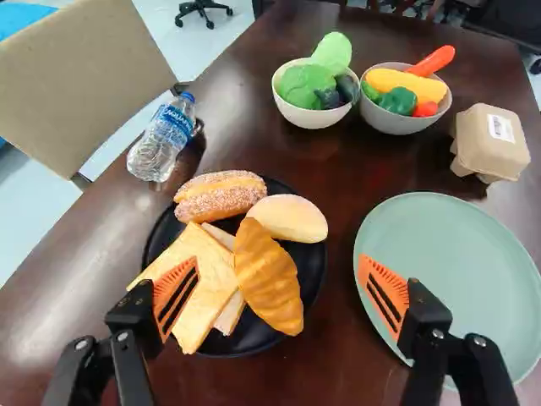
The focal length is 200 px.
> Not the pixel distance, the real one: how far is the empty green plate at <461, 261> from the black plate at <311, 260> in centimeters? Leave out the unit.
21.6
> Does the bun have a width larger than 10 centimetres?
no
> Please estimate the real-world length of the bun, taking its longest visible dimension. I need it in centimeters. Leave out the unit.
10.8
